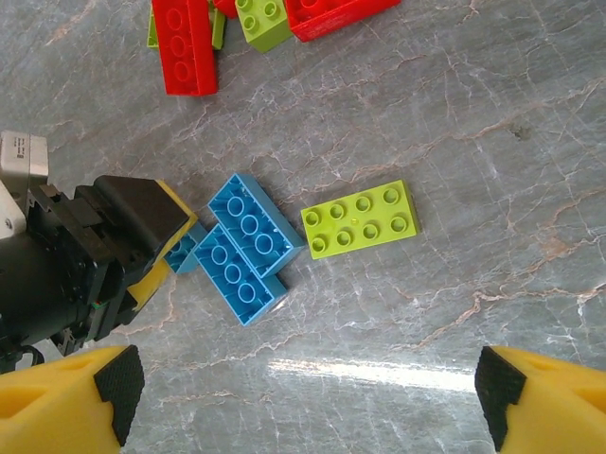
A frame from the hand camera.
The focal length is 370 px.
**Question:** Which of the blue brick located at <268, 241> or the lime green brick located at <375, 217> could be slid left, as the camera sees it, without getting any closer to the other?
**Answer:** The blue brick.

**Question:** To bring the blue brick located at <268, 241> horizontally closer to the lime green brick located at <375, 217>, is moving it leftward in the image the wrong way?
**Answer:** Yes.

